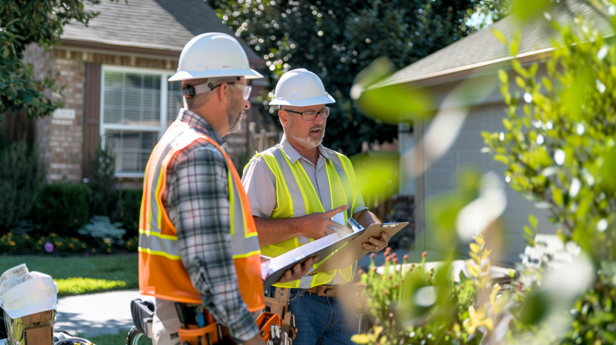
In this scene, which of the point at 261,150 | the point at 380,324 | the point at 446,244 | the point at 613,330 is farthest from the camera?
the point at 261,150

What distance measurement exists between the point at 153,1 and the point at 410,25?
228 inches

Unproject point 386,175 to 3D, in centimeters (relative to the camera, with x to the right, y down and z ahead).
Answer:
(10, 0, 68)

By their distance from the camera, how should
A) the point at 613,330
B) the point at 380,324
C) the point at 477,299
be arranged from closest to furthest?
the point at 613,330, the point at 477,299, the point at 380,324

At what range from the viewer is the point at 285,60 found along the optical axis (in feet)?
40.4

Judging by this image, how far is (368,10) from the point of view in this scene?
12.3 m

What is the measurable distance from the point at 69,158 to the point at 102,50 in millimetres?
2066

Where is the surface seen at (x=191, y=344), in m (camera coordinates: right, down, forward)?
(-0.38, 0.56, 1.80)

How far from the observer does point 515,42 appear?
72cm

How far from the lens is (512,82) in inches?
206

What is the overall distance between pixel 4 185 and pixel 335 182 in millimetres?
8118

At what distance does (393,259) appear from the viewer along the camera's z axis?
7.69ft

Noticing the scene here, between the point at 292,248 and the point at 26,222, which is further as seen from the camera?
the point at 26,222

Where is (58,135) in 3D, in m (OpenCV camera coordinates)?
(-4.49, -0.67, 9.96)

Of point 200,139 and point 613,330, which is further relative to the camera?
point 200,139

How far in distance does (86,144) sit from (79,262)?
2.73 metres

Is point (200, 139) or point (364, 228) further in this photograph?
point (364, 228)

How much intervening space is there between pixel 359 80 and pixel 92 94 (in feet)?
34.6

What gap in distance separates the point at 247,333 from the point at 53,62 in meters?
9.70

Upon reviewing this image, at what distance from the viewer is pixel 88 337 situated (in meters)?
4.78

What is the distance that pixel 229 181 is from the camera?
1807 millimetres

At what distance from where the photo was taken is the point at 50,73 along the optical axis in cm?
610

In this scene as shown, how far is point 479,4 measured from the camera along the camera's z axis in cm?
58
